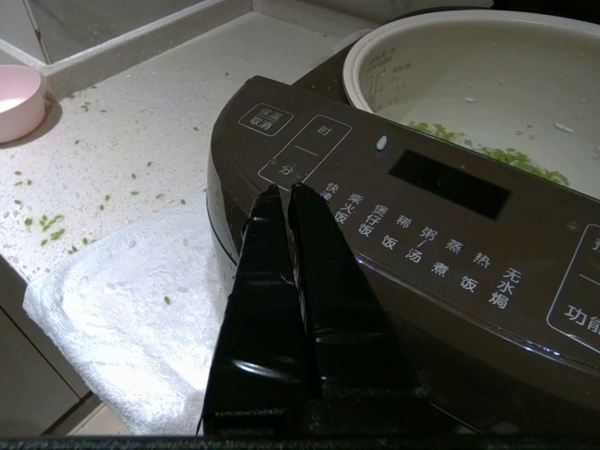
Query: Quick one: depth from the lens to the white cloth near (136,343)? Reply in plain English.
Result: Seen from the camera, the white cloth near (136,343) lies at a depth of 12.8in.
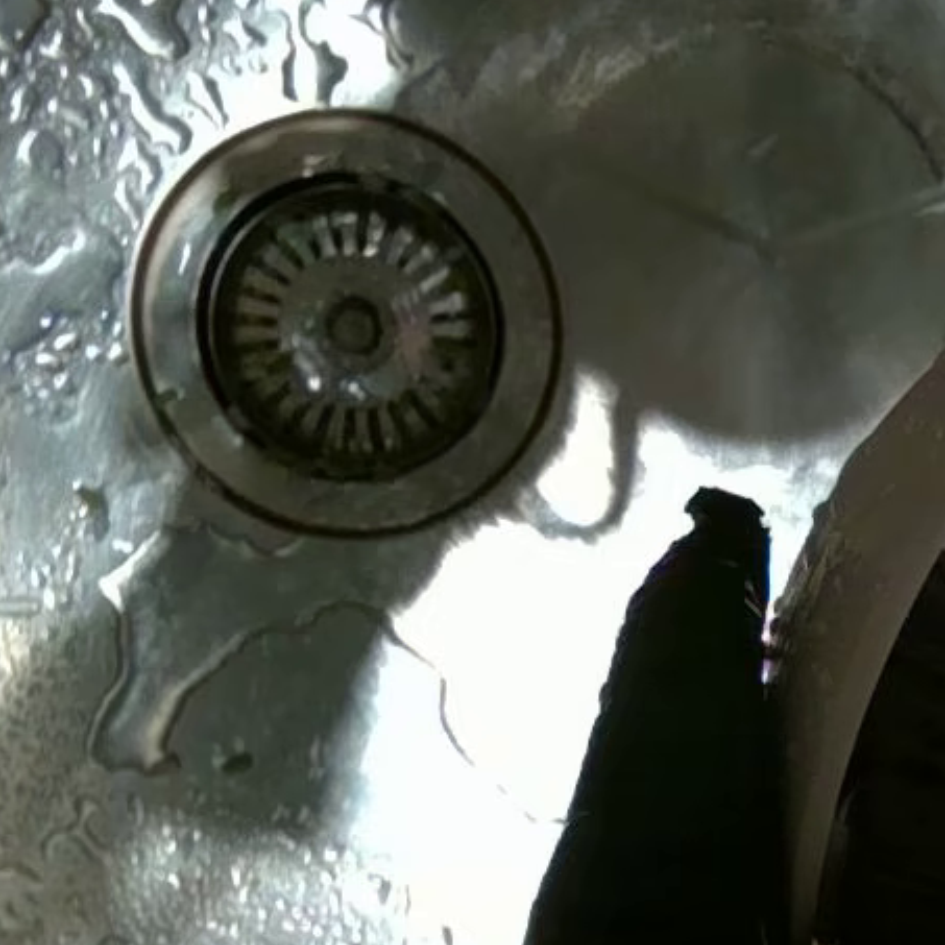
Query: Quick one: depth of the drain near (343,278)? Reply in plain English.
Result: Seen from the camera, the drain near (343,278) lies at a depth of 14.9in.
